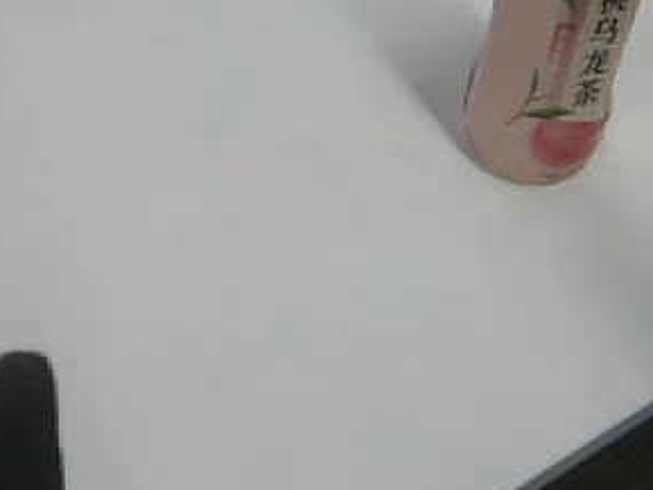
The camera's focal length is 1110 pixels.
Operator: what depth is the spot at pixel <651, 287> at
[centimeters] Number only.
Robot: 38.2
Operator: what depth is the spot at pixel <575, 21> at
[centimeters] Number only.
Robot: 34.5
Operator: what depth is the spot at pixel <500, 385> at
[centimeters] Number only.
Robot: 35.7
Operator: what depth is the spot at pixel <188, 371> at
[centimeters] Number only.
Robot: 35.6
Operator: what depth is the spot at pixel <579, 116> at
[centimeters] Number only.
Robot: 38.0
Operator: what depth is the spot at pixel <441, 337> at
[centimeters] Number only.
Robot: 36.7
